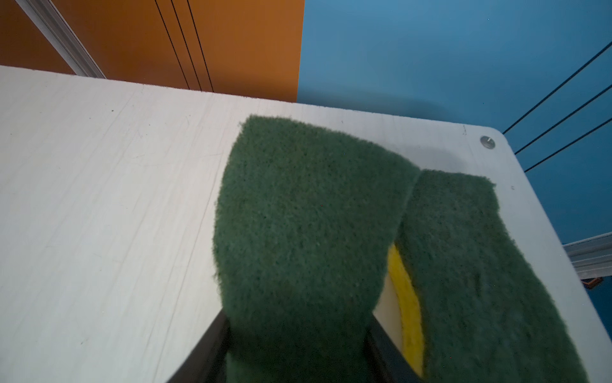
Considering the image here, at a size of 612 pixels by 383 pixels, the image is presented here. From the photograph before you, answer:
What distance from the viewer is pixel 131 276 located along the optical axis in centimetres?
11.6

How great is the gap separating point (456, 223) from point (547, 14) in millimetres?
255

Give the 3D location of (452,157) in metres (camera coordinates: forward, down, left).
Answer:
(0.175, -0.021, -0.126)

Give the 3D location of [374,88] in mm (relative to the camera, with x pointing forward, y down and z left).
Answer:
(334, -141, -117)

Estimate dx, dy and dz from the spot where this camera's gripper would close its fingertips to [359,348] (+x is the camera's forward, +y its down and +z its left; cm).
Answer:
(-2.2, 0.1, -2.1)

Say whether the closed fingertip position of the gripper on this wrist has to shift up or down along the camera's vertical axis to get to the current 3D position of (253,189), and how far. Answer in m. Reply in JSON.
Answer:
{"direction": "up", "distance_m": 0.049}

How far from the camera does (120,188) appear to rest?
14.0cm

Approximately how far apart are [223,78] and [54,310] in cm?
43.7

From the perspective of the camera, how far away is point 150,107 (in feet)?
0.578

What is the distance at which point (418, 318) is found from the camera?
10.0 centimetres

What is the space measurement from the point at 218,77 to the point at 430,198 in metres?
0.463

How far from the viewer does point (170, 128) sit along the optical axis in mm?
167

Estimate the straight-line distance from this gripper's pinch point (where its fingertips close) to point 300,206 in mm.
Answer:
47

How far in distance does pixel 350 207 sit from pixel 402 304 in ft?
0.234

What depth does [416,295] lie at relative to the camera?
10.3 centimetres

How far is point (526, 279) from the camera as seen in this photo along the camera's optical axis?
104 millimetres

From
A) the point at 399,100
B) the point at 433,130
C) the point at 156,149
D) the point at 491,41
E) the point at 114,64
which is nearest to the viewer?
the point at 156,149

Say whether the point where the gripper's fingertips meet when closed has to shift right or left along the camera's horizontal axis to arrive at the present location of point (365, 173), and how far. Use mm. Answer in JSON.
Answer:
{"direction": "right", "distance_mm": 24}

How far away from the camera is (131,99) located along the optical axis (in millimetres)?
178

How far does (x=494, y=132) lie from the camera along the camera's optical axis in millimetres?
192

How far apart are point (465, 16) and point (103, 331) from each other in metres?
0.388

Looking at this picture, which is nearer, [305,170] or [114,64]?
[305,170]

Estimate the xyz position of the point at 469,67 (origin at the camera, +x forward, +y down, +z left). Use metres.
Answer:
(0.267, -0.137, -0.214)

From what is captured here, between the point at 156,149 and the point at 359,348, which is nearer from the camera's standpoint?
the point at 359,348

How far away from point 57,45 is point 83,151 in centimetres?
66.0

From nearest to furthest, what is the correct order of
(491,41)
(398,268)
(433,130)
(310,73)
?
1. (398,268)
2. (433,130)
3. (491,41)
4. (310,73)

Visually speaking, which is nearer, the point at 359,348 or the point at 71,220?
the point at 359,348
